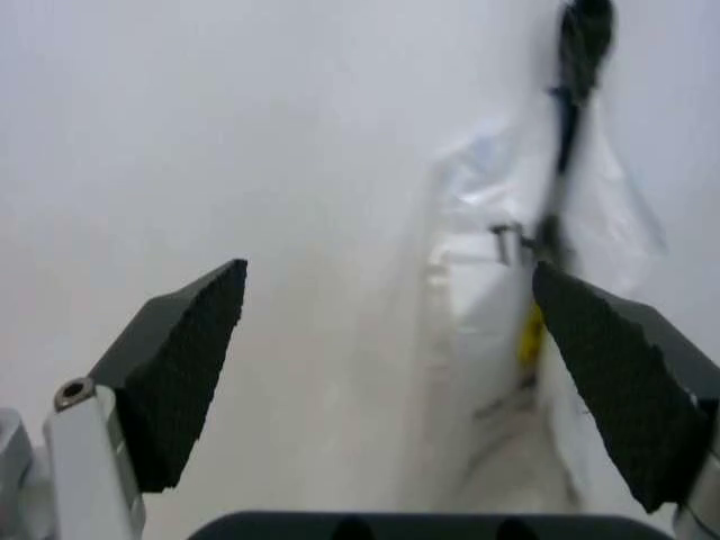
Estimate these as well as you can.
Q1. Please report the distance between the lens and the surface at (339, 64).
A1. The surface at (339, 64) has a depth from the camera of 34.1 cm.

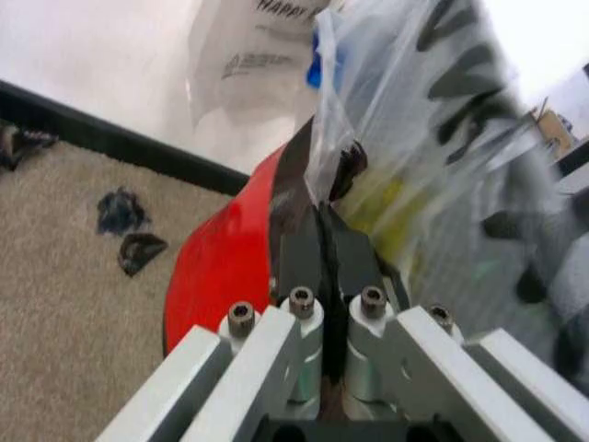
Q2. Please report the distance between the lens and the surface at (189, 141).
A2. The surface at (189, 141) has a depth from the camera of 47.9 cm.

